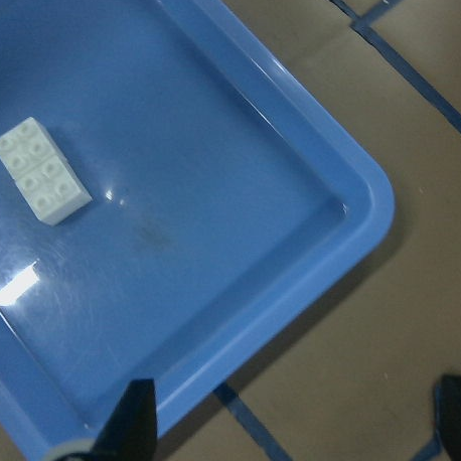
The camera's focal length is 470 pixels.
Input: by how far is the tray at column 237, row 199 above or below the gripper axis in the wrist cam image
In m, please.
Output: Up: 0.054 m
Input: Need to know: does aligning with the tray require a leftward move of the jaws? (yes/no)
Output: Yes
